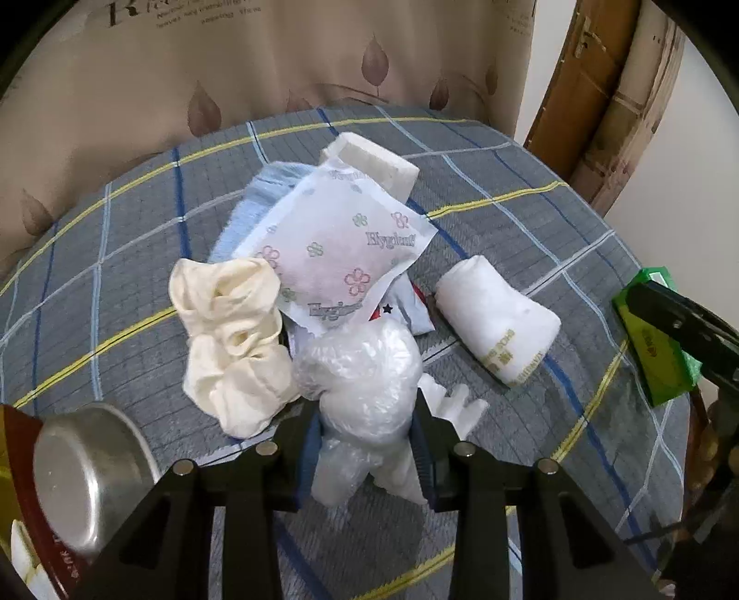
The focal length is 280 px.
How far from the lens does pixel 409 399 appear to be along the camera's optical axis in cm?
10.2

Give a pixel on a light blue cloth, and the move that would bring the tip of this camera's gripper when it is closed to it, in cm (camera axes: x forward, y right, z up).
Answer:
(259,203), offset (3.3, -6.8, 10.9)

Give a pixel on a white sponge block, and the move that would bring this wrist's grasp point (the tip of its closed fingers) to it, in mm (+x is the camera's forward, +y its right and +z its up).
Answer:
(374, 162), offset (32, 7, 135)

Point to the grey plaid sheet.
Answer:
(116, 259)

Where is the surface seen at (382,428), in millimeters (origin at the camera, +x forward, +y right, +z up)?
(96, 6, -39)

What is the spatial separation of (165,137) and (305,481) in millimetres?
410

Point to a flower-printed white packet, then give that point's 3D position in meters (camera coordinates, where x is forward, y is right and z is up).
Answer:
[342,249], at (0.147, -0.012, 0.036)

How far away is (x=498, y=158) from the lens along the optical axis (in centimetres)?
33.8

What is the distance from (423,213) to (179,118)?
0.332 metres

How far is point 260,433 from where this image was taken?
0.452 feet

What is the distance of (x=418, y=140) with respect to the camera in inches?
13.05

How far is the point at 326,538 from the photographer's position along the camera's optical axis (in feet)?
0.372

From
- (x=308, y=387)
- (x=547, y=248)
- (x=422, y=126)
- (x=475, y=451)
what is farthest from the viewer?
(x=422, y=126)

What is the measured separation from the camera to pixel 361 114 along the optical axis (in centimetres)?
34.7

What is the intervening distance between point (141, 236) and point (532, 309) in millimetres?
336

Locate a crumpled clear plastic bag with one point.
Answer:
[360,369]

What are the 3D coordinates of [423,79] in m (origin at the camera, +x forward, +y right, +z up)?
(0.360, 0.104, 0.424)

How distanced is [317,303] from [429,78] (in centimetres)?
49.6

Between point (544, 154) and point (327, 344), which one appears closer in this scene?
point (327, 344)

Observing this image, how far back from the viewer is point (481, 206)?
0.872 feet

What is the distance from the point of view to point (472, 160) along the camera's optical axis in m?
0.321

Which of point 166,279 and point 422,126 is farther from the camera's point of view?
point 422,126

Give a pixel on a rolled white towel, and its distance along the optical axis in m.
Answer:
(499, 328), 0.155 m
